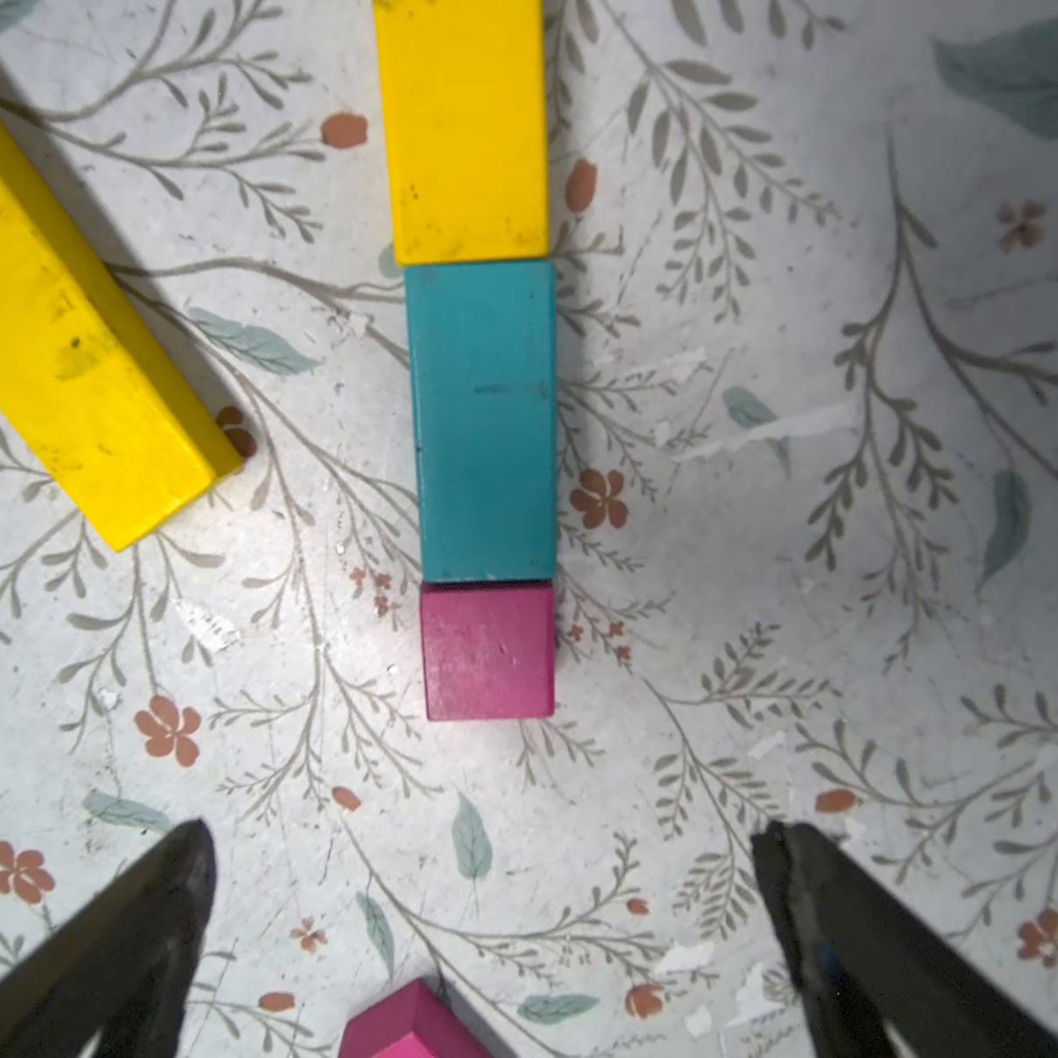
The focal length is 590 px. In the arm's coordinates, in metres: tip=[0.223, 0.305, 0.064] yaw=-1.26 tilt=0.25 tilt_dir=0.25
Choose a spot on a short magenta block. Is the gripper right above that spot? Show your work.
Short magenta block: at (488, 626)
Spot straight below the gripper: (507, 717)
Error right in the image ≈ -0.005 m
Error up in the image ≈ 0.021 m
Image right, in the arm's axes = (cos(yaw), sin(yaw)) = (cos(-1.26), sin(-1.26)) = (0.306, -0.952)
Image up, in the arm's axes = (-sin(yaw), cos(yaw)) = (0.952, 0.306)
Move = error right * image right + error up * image up = -0.005 * (0.306, -0.952) + 0.021 * (0.952, 0.306) = (0.018, 0.011) m
Goal = tip + move = (0.223, 0.305) + (0.018, 0.011) = (0.241, 0.316) m
Length of the move = sqrt(0.018^2 + 0.011^2) = 0.021 m
Lined up (within 0.02 m)? 0.021 >= 0.02, so no
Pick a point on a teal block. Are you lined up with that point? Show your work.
Teal block: at (483, 310)
Spot straight below the gripper: (507, 717)
Error right in the image ≈ -0.005 m
Error up in the image ≈ 0.082 m
Image right, in the arm's axes = (cos(yaw), sin(yaw)) = (cos(-1.26), sin(-1.26)) = (0.306, -0.952)
Image up, in the arm's axes = (-sin(yaw), cos(yaw)) = (0.952, 0.306)
Move = error right * image right + error up * image up = -0.005 * (0.306, -0.952) + 0.082 * (0.952, 0.306) = (0.077, 0.030) m
Goal = tip + move = (0.223, 0.305) + (0.077, 0.030) = (0.300, 0.335) m
Length of the move = sqrt(0.077^2 + 0.030^2) = 0.083 m
Lined up (within 0.02 m)? 0.083 >= 0.02, so no
